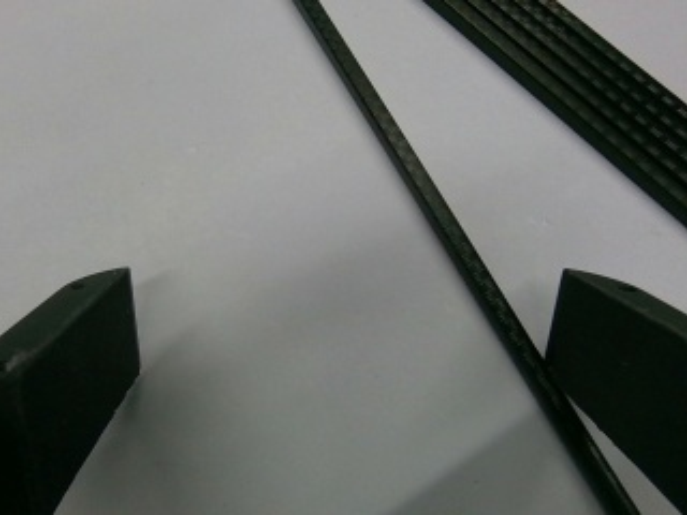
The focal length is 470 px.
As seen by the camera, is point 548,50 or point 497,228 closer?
point 497,228

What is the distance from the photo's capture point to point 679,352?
0.068 metres

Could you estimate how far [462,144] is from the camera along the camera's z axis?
0.129 m

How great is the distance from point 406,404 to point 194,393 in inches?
1.80

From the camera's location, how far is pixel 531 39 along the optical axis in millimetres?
141

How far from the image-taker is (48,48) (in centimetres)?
13.8

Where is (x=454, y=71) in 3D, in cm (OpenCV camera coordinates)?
(3.2, -5.4, 14.0)

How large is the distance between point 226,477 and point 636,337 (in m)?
0.077

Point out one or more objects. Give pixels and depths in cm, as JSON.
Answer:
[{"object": "rod", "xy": [445, 226], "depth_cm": 11.8}]

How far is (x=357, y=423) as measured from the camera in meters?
0.098

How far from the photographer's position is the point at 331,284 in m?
0.110

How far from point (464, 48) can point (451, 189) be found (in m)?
0.051

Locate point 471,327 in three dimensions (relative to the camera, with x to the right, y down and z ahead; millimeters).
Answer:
(29, 16, 108)

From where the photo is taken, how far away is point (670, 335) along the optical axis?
69 mm

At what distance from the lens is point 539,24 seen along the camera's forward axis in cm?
14.4

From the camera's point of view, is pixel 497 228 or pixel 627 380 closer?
pixel 627 380

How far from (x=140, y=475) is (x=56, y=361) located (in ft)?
0.143

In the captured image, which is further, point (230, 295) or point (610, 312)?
point (230, 295)
